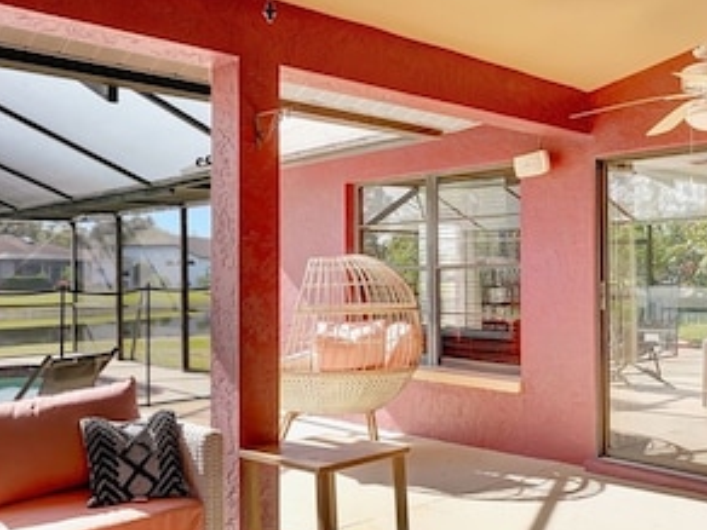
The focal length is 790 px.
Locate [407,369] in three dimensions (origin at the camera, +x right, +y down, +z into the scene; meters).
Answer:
(0.37, 0.72, 5.34)

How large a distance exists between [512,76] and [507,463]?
272 cm

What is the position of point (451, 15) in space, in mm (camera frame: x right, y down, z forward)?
(500, -1272, 4220)

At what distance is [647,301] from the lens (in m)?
5.49

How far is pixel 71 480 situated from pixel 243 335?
97cm

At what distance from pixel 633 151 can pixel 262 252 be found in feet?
9.81

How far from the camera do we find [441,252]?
692 cm

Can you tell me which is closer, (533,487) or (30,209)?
(533,487)

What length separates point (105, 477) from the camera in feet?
10.1

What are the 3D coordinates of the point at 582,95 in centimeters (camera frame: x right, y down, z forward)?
(158, -116, 566)

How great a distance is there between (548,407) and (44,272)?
699 centimetres

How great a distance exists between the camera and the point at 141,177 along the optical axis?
7.19 meters

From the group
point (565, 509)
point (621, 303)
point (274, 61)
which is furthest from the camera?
point (621, 303)

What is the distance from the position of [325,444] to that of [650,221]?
9.90 ft

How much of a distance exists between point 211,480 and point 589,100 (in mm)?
3915

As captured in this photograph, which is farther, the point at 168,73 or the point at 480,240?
the point at 480,240

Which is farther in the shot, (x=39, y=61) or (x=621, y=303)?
(x=621, y=303)

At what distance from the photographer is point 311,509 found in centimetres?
452

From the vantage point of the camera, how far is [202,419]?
6.97 m

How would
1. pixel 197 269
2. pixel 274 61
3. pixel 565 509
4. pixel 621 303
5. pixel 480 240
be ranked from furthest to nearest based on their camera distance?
pixel 197 269 > pixel 480 240 > pixel 621 303 > pixel 565 509 > pixel 274 61

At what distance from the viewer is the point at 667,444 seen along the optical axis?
5.32m

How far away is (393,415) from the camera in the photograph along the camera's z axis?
705 centimetres

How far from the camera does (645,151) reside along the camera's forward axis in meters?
5.41
